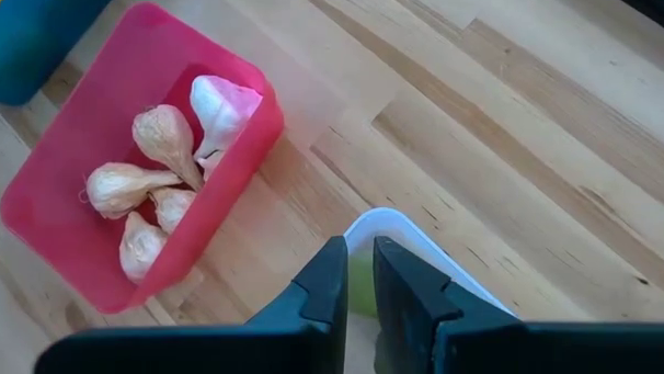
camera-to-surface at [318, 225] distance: 27.3 cm
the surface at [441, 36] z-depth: 27.3 cm
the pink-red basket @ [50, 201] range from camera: 26.7 cm
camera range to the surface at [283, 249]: 27.6 cm
